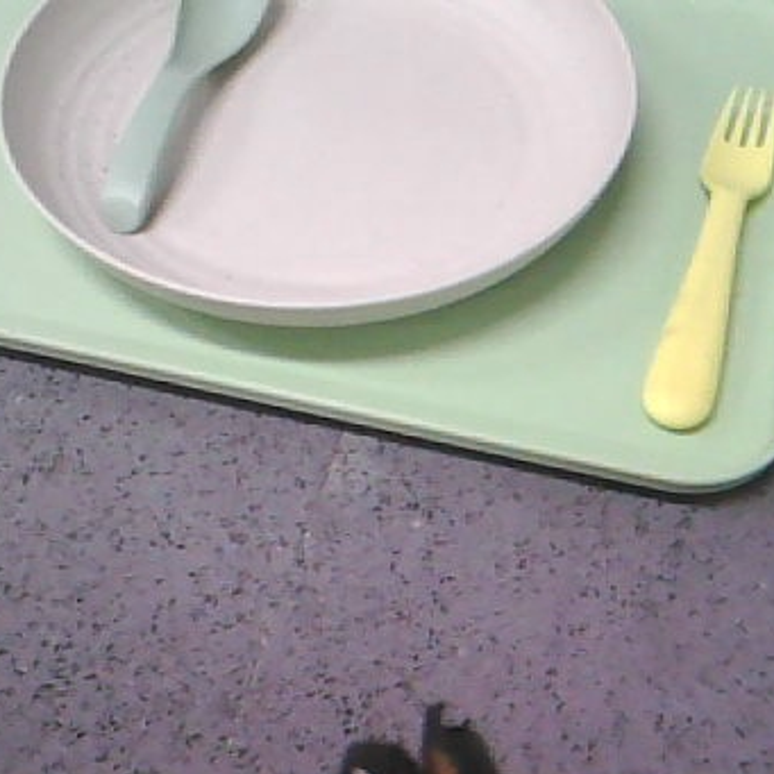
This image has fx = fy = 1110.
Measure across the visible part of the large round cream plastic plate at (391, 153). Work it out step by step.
True span ≈ 20.5 cm
Edges: (12, 162), (618, 162)
Span in the image = 618 − 12 = 606 px
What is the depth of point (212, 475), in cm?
34.4
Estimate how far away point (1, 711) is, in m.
0.303
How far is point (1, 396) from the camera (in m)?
0.361
